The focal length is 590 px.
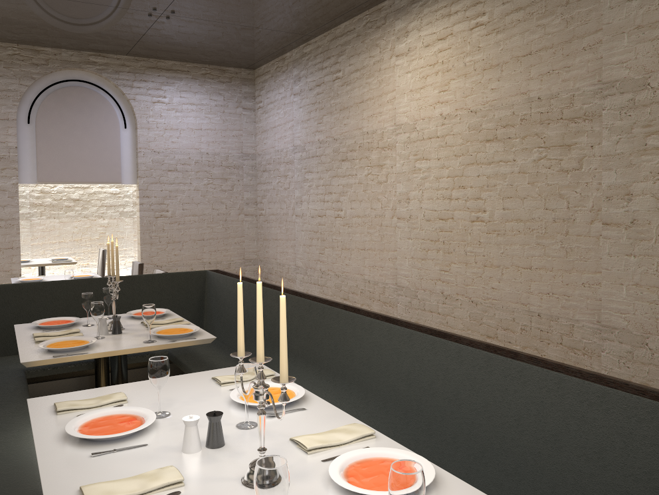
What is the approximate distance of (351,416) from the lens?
2.33 m

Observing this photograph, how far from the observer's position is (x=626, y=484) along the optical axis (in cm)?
183

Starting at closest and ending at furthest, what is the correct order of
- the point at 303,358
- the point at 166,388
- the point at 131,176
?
the point at 166,388
the point at 303,358
the point at 131,176

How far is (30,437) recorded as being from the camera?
3.00 metres

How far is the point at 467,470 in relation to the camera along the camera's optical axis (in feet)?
7.96

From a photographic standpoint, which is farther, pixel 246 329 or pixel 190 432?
pixel 246 329

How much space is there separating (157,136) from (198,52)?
4.71 feet

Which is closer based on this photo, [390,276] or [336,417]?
[336,417]

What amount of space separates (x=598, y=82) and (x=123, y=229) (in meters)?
8.32

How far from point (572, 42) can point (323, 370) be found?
10.3 feet

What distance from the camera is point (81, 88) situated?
28.2 feet

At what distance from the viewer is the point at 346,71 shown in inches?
287

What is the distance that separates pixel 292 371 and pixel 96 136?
20.9ft

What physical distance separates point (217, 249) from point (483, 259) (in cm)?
538

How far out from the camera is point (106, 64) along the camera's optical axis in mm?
8660

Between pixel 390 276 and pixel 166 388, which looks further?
pixel 390 276

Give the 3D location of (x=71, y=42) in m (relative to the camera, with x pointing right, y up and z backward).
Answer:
(-3.56, 2.82, -8.01)

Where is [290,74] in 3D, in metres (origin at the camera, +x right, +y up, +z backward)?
(-0.58, 2.56, -8.66)

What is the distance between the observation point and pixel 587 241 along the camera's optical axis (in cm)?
445

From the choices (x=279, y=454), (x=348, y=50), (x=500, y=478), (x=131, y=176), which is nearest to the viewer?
(x=279, y=454)

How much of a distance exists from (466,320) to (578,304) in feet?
4.19

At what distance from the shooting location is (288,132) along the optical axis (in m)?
8.81

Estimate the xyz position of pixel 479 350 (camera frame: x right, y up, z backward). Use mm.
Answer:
(604, -411, -2380)
